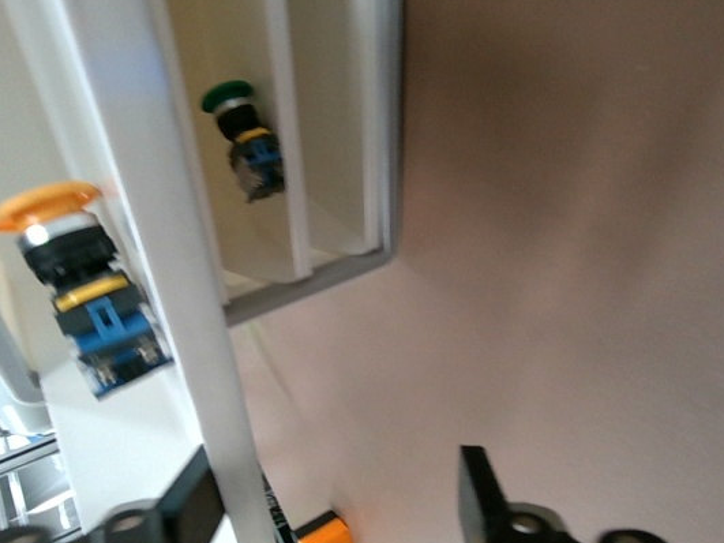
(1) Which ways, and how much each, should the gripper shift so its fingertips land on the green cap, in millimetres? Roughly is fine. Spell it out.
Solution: Left by ninety-three millimetres, then up by one hundred seventy-seven millimetres, then forward by two hundred thirteen millimetres
